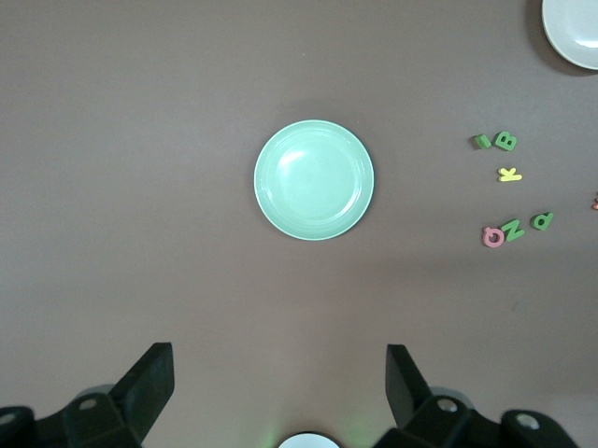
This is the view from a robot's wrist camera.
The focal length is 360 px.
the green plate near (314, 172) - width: 19.8 centimeters
